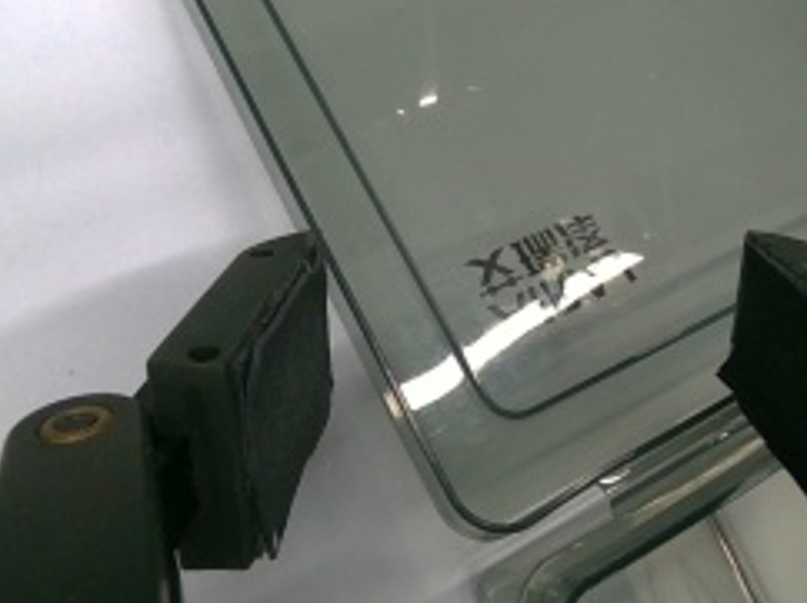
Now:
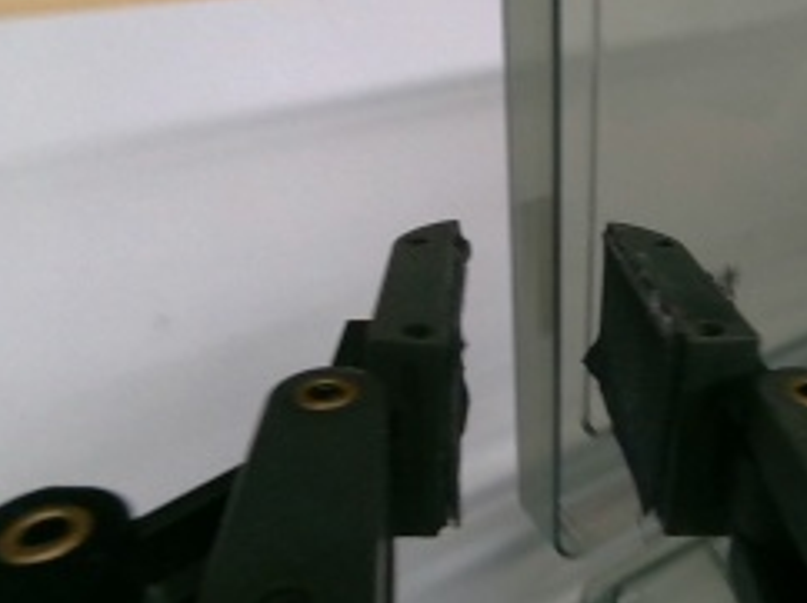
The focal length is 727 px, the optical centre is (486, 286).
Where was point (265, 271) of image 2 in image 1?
[116, 92]
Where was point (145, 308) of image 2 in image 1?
out of view
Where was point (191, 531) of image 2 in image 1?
on the gripper
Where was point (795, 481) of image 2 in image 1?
on the gripper
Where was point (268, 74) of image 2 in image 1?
out of view
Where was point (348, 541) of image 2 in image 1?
on the gripper
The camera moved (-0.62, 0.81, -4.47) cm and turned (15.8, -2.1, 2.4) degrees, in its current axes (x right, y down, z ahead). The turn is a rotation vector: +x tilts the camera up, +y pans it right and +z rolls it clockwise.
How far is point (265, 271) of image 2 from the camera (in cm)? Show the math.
In image 1: (116, 92)
Lens distortion: small
Without the rotation = (116, 92) rotated by (-15.8, 2.1, -2.4) degrees = (156, 313)
Disparity in x = 156 - 265 = -109 px
Pixels from centre = 156 - 486 = -330 px
Depth = (focal length * move right - pixels from centre * move ahead) / disparity = (727 * (-0.62) - (-330) * (-4.47)) / (-109) = (-450.74 - 1475.1) / (-109) = -1925.84 / (-109) = 17.7 cm
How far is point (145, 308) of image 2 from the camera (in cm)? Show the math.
In image 1: out of view, so can't triangulate
Depth by eye ≈ 16.4 cm
